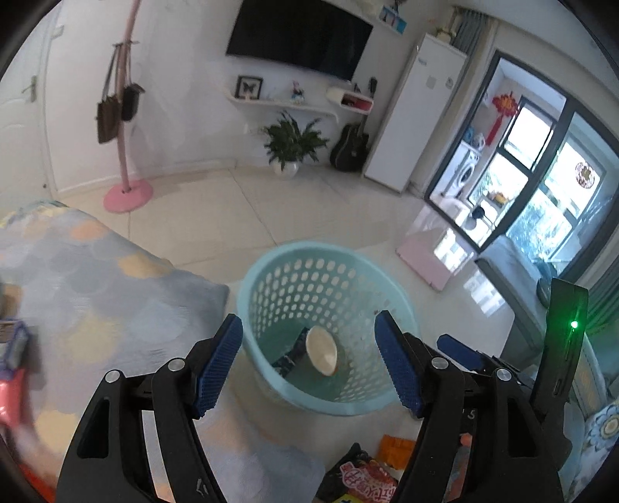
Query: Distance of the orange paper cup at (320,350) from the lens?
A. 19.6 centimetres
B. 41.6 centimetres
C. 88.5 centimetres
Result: B
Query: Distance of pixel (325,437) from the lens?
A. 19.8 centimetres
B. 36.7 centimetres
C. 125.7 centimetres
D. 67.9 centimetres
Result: B
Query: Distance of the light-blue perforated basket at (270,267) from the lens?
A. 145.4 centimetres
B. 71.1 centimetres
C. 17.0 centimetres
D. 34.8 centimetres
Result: D
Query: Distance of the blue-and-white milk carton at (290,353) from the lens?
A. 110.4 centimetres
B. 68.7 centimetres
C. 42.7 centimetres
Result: C
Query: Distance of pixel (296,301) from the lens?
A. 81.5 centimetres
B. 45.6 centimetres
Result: B
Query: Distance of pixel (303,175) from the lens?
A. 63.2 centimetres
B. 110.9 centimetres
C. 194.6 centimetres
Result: C
